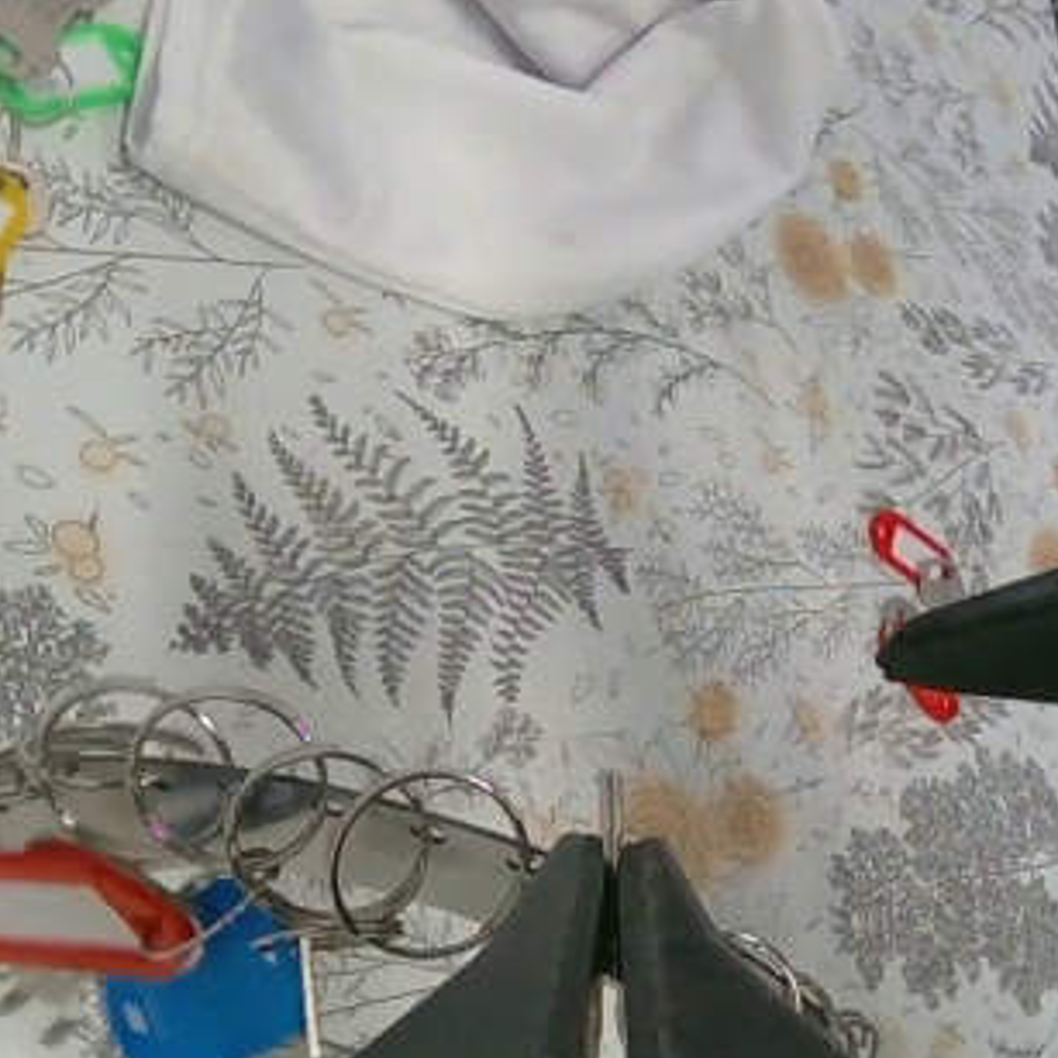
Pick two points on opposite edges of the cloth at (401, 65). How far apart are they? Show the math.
Physical size ≈ 22.3 cm
Endpoints: (153, 18), (809, 143)
Apparent size = √((809 - 153)² + (143 - 18)²) = 668 px
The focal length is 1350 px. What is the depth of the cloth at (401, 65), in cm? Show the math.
Depth = focal length · physical size / apparent size = 1350 · 22.3 / 668 = 45.1 cm
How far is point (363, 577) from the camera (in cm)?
38.1
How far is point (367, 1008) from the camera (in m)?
0.353
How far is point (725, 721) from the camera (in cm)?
45.9
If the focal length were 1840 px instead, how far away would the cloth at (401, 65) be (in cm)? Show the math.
Depth = focal length · physical size / apparent size = 1840 · 22.3 / 668 = 61.4 cm
